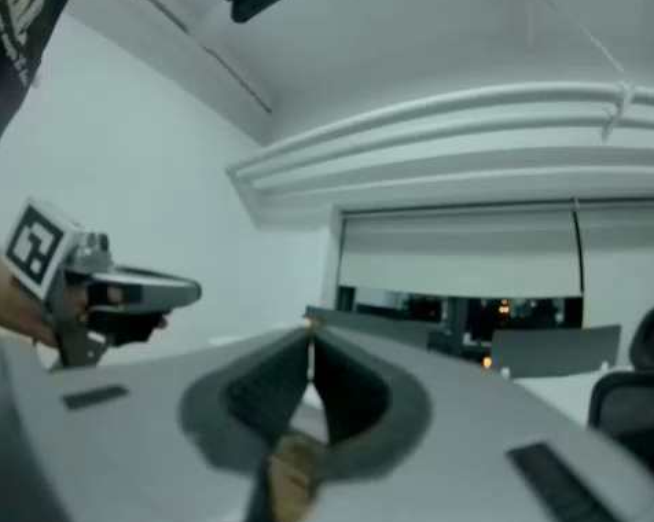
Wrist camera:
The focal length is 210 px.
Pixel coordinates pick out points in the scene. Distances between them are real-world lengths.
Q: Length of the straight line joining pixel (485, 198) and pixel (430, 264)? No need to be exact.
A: 57 cm
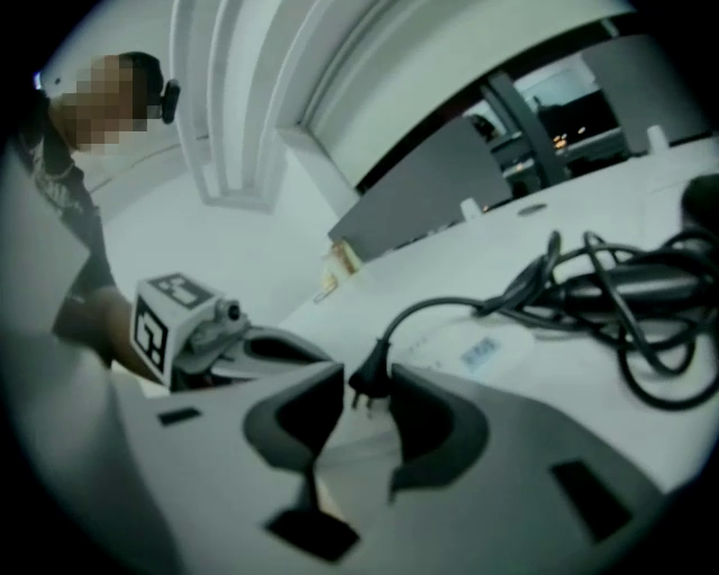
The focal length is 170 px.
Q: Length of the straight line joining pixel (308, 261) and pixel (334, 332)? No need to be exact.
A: 131 cm
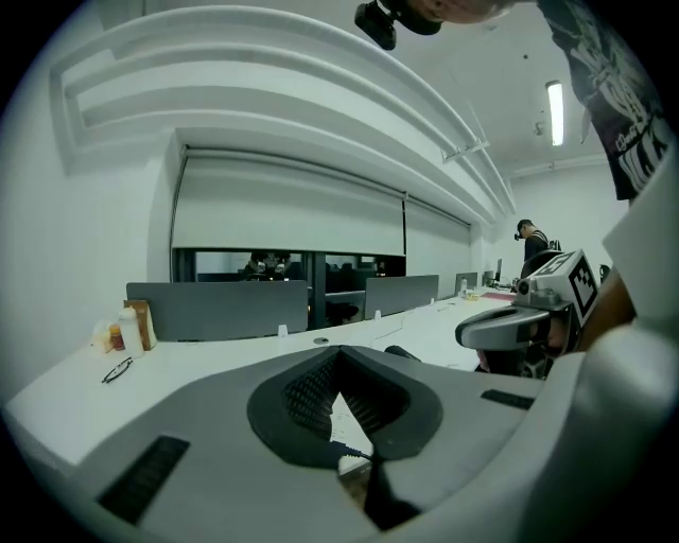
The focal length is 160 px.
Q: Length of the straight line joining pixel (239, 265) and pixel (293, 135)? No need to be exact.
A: 85 cm
